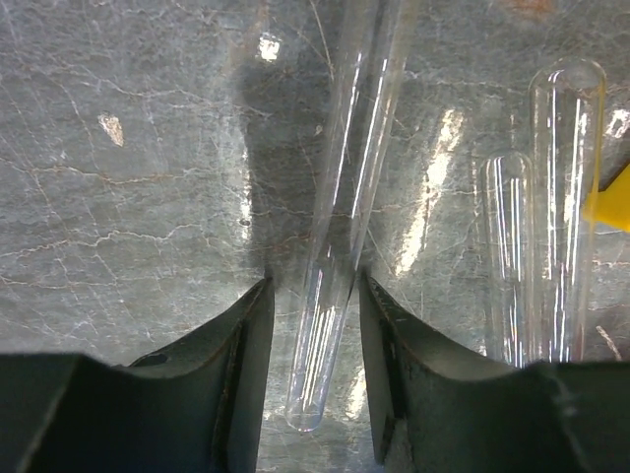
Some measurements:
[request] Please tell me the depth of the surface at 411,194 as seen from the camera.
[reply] Approx. 0.131 meters
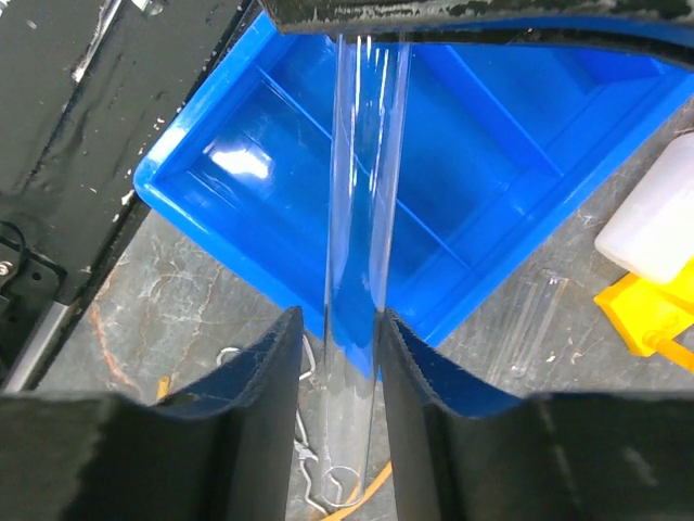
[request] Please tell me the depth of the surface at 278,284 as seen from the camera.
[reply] Approx. 0.245 meters
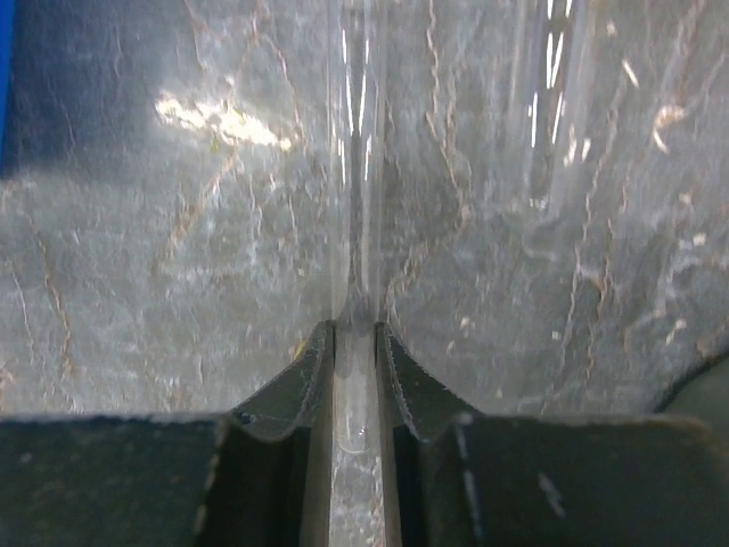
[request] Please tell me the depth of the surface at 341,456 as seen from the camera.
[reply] Approx. 0.181 meters
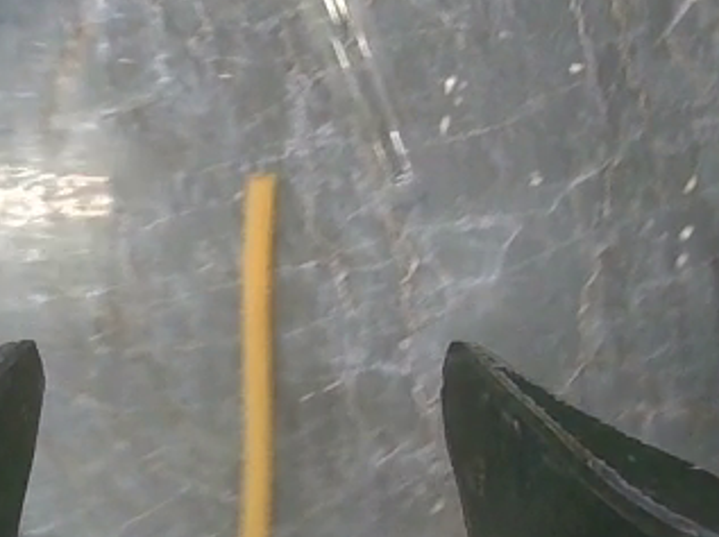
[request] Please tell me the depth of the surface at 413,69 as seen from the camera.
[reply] Approx. 0.232 meters
